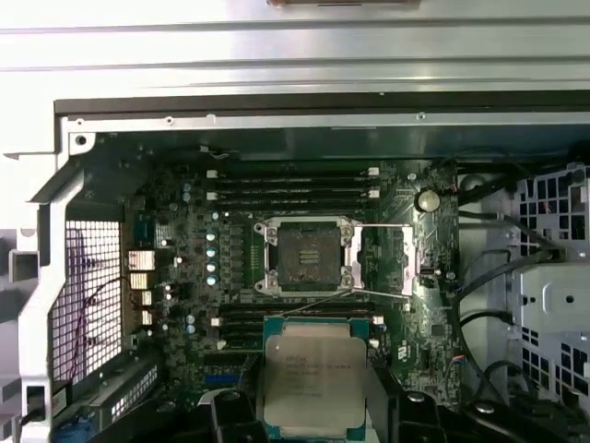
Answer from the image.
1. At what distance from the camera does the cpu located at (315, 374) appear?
Around 6.0 inches.
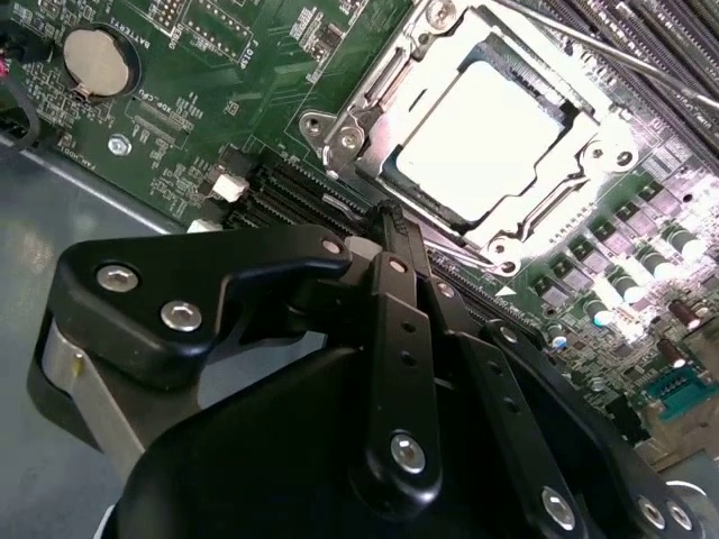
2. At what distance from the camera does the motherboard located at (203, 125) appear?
Around 6.1 inches.
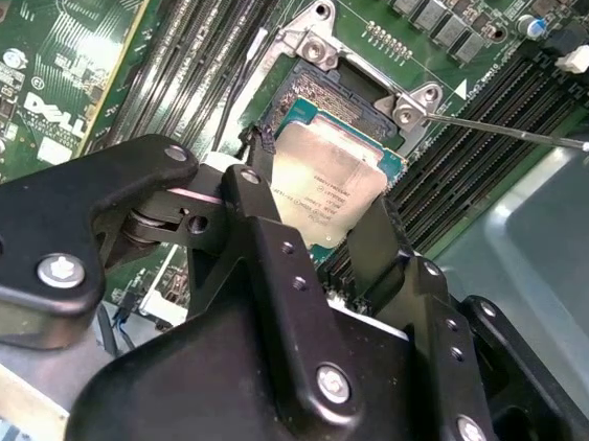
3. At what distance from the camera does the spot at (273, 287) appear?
Around 3.0 inches.
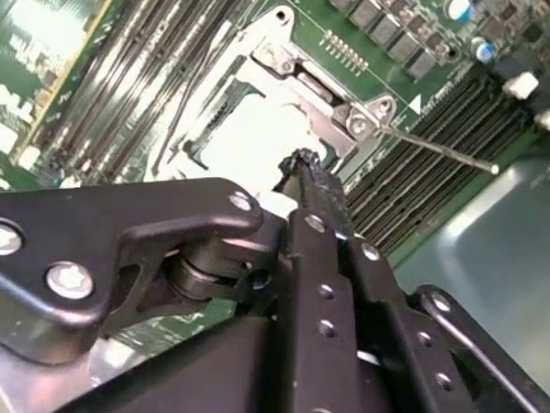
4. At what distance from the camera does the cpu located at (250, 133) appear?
Around 8.4 inches.
